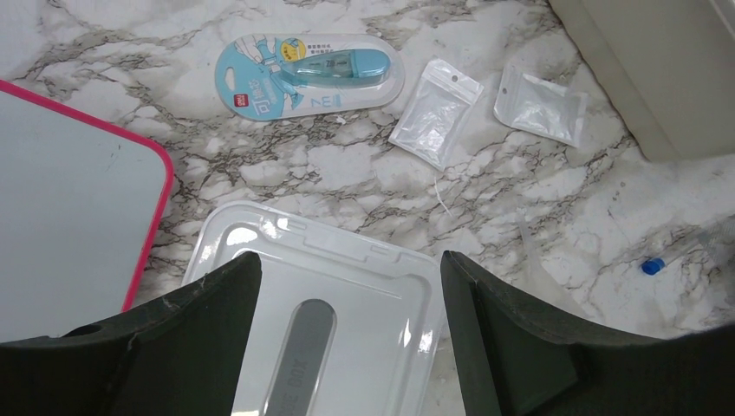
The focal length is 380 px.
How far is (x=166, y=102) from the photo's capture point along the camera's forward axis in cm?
31.8

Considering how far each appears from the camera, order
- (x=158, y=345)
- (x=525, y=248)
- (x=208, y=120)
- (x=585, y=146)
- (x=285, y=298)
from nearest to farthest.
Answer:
1. (x=158, y=345)
2. (x=285, y=298)
3. (x=208, y=120)
4. (x=525, y=248)
5. (x=585, y=146)

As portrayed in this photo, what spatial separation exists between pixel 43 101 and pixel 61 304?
0.125 metres

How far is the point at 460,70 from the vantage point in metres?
0.369

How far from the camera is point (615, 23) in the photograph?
335 mm

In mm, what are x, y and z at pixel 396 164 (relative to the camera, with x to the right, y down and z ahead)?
(23, -44, 346)

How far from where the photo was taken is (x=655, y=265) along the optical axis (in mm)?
370

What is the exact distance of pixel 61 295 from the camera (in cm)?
23.6

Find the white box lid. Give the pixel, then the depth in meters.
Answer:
[329,347], 0.303 meters

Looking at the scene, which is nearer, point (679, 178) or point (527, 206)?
point (527, 206)

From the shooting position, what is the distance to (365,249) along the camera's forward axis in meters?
0.319

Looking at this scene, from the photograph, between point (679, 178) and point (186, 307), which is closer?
point (186, 307)

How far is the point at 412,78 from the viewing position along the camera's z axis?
0.359 metres

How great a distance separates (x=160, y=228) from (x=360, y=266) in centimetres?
16.7

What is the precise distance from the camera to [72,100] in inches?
12.02

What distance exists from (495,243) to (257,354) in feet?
0.755

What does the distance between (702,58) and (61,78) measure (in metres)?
0.511

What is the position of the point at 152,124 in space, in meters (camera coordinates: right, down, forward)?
(-0.184, -0.074, 0.314)
